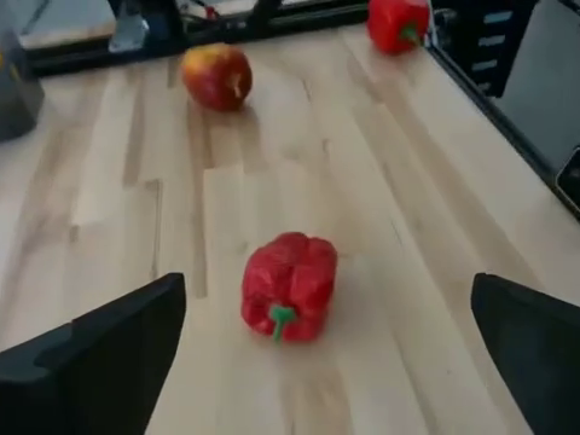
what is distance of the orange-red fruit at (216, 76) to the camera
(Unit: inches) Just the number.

17.3

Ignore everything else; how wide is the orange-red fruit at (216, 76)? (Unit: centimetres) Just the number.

8.2

